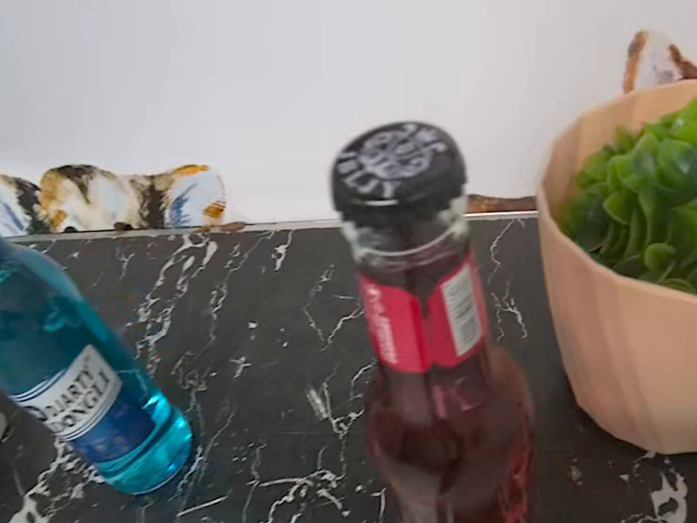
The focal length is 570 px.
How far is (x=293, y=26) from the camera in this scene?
0.419 metres

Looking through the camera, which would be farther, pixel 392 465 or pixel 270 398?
pixel 270 398

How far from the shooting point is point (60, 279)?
0.279 meters

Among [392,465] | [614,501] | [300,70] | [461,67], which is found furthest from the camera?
[300,70]

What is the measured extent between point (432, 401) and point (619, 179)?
15.2 centimetres

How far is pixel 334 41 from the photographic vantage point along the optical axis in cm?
41.9

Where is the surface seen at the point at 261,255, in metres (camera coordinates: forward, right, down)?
(0.468, -0.066, -0.001)

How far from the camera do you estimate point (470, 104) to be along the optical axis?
42.1 cm

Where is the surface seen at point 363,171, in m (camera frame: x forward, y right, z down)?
(0.122, 0.004, -0.017)

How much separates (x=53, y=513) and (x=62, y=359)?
134mm

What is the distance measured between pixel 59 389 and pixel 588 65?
35.9 centimetres

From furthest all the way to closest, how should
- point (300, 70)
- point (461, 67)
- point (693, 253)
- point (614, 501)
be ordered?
point (300, 70), point (461, 67), point (614, 501), point (693, 253)

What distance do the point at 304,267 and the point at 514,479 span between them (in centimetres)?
29.3

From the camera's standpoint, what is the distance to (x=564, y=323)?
248 mm

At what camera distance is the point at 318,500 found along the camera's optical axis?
30.5 centimetres

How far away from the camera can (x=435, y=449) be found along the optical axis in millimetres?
158

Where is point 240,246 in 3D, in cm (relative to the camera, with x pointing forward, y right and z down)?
(48.4, -8.5, -0.8)

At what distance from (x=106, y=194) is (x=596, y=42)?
42.9 centimetres

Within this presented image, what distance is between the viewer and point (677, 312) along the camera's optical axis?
7.49 inches

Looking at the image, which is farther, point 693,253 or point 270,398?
point 270,398

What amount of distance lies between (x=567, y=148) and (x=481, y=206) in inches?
7.56

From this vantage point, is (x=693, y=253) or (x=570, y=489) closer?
(x=693, y=253)

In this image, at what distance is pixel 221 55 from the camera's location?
1.469 ft
